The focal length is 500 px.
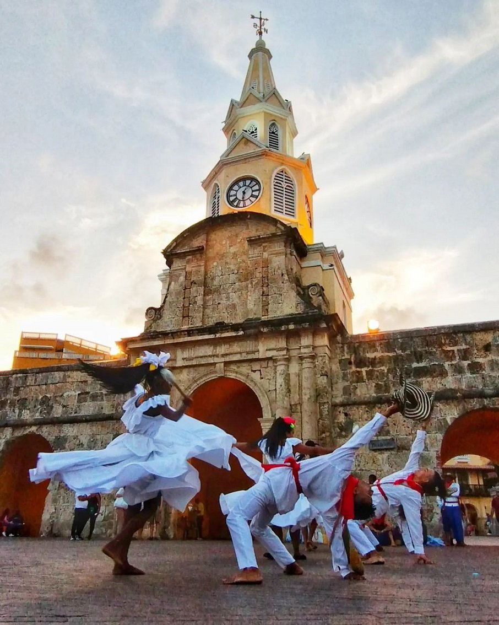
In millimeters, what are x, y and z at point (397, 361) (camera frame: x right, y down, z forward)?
(4104, 1363, 13859)

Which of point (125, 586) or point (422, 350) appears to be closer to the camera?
point (125, 586)

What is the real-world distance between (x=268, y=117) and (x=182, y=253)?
9.19 metres

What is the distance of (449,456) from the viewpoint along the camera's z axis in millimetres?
15484

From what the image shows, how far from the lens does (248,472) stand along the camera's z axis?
6.64 meters

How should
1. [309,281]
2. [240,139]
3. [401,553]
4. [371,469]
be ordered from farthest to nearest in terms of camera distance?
[240,139] → [309,281] → [371,469] → [401,553]

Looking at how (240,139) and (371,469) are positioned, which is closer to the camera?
(371,469)

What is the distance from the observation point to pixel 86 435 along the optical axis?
647 inches

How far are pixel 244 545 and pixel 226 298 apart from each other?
11704 mm

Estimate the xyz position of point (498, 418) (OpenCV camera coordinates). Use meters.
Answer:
(6.68, 2.83, 13.46)

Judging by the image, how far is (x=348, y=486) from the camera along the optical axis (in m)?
5.49

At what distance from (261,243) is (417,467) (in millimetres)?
9811

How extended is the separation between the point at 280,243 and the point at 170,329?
4563 millimetres

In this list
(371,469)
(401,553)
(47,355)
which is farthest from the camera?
(47,355)

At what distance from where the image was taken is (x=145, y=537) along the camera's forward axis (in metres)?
13.7

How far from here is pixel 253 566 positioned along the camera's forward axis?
488cm

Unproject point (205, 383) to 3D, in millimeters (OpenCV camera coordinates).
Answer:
(-1340, 2139, 15148)

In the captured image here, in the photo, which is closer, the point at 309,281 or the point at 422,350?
the point at 422,350

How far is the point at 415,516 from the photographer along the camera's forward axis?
7.71 metres

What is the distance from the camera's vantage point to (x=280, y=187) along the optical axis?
67.1 ft

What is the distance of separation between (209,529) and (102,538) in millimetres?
4175

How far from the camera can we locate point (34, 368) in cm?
1795

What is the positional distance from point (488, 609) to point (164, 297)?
15090mm
